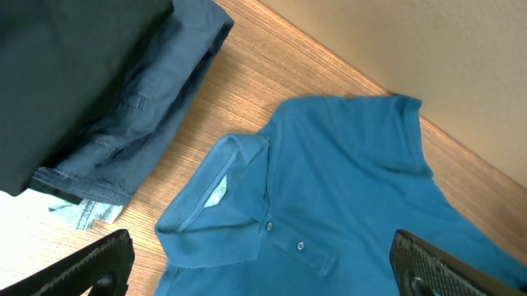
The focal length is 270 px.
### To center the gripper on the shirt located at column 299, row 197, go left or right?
Right

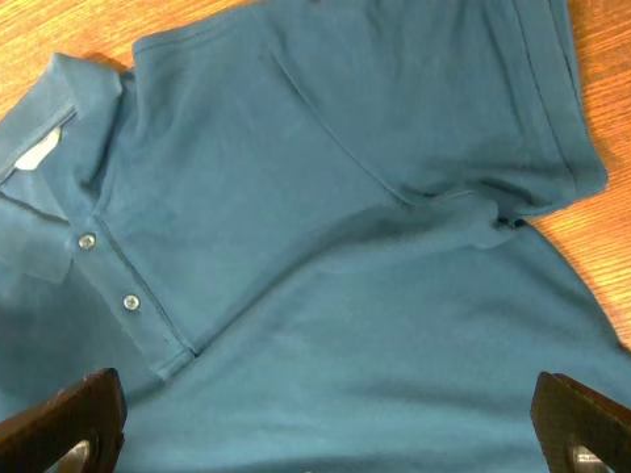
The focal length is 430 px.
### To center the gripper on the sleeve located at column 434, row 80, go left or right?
Right

